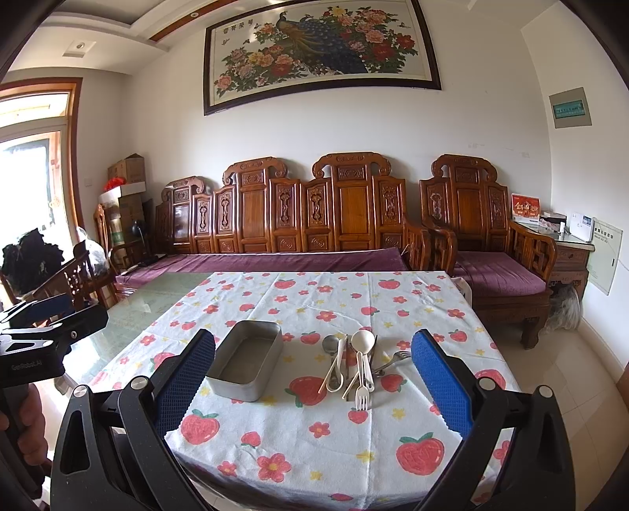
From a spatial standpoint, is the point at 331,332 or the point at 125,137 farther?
the point at 125,137

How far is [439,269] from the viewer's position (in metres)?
1.103

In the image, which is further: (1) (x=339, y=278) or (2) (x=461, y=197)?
(2) (x=461, y=197)

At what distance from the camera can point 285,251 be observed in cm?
166.8

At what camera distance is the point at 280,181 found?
1611 mm

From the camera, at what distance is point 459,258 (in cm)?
122.4

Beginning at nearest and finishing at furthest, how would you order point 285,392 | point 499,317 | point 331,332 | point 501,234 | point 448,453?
1. point 448,453
2. point 285,392
3. point 331,332
4. point 499,317
5. point 501,234

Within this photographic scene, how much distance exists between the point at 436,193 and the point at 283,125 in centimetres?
116.0

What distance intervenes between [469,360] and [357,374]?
0.264m

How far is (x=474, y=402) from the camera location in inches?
2.34

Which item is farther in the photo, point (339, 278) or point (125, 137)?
point (125, 137)

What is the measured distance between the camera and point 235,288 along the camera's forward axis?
2.943 ft

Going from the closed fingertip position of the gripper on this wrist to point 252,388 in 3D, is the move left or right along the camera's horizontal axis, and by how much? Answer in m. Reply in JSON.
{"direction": "left", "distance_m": 0.113}

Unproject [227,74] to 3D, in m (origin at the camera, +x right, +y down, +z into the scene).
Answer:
(-0.678, -1.518, 1.392)

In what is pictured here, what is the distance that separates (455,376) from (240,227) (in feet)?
5.839

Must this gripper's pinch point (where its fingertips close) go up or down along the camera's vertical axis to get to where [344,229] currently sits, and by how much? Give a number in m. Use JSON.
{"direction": "up", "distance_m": 0.269}

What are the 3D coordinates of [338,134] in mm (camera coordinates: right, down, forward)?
(171, -889, 1468)

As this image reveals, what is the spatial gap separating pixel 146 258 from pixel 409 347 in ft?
6.725

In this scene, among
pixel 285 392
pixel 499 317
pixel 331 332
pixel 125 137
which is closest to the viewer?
pixel 285 392

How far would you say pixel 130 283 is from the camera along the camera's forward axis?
140.1cm

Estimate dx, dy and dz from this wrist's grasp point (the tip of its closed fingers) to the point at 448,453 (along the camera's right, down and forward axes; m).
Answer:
(0.212, 0.260, 0.120)

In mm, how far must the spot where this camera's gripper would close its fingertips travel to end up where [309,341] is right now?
475

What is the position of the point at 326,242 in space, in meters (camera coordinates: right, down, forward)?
(0.086, -0.152, 1.598)

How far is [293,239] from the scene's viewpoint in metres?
1.644

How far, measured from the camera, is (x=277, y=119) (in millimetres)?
1504

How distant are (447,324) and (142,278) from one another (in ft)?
5.687

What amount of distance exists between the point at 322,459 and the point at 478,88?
2.151 m
